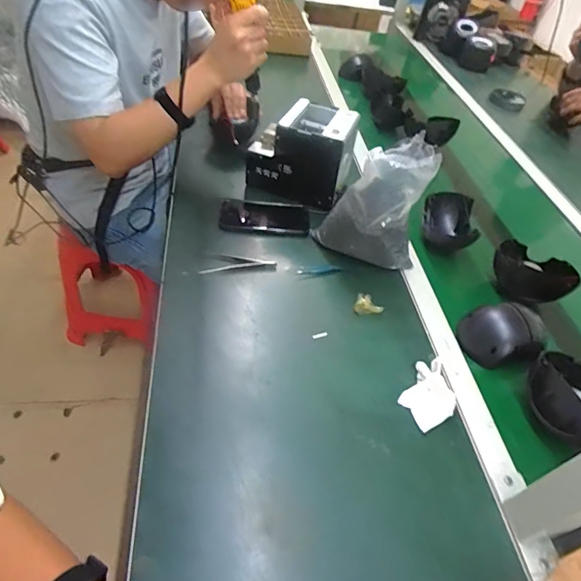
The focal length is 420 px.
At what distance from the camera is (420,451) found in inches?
19.91

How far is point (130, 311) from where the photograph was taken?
5.208 feet

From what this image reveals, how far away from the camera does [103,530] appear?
113.1 centimetres

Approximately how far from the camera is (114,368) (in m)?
1.360

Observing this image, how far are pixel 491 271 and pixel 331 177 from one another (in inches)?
13.06

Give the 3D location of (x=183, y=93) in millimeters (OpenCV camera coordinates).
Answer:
(-180, -331, 706)

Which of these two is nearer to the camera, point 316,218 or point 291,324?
point 291,324

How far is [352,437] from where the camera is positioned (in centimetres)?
51.2

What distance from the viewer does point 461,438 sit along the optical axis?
0.519 m

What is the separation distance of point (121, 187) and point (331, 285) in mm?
593

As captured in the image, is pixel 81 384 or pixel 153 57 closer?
pixel 153 57

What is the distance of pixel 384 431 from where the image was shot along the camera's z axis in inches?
20.51

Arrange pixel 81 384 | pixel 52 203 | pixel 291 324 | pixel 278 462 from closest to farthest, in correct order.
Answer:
pixel 278 462 → pixel 291 324 → pixel 52 203 → pixel 81 384

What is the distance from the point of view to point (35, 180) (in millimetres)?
944

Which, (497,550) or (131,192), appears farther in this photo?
(131,192)

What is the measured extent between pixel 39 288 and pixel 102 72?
3.635 ft

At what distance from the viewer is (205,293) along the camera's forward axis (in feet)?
2.068

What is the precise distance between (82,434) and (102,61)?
38.61 inches

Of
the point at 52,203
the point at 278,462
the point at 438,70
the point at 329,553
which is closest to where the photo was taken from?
the point at 329,553

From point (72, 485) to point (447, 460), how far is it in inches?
42.52

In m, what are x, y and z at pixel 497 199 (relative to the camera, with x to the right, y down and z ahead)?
(0.789, -0.350, 1.605)

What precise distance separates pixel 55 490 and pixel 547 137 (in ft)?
5.792

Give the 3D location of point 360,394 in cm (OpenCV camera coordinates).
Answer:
(9.2, 13.6, 55.1)
